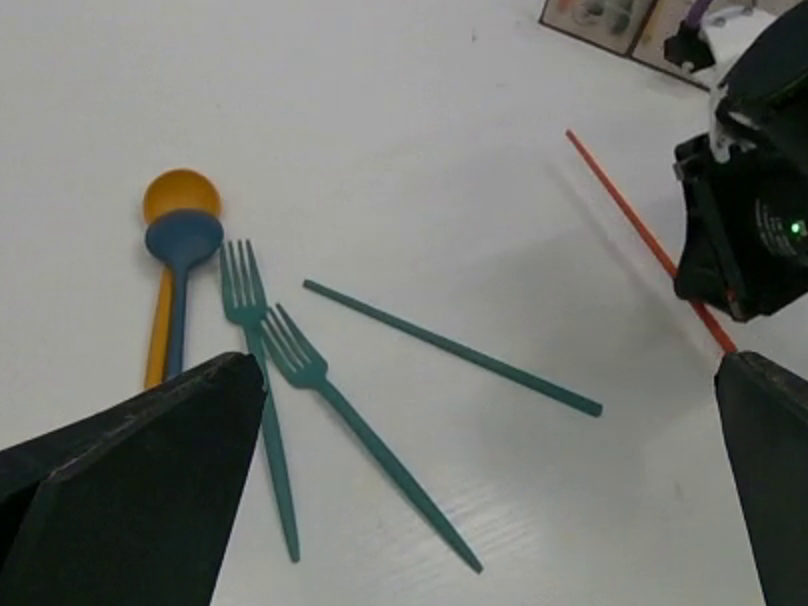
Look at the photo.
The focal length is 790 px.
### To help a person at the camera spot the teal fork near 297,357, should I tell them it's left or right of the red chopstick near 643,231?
left

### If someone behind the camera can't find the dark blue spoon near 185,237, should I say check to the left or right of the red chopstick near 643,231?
left

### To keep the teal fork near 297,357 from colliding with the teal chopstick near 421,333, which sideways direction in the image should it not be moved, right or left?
right

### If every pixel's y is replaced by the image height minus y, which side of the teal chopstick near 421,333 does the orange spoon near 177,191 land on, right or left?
left

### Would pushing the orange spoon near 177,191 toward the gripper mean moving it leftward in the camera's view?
no

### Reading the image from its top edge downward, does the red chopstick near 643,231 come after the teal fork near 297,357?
no

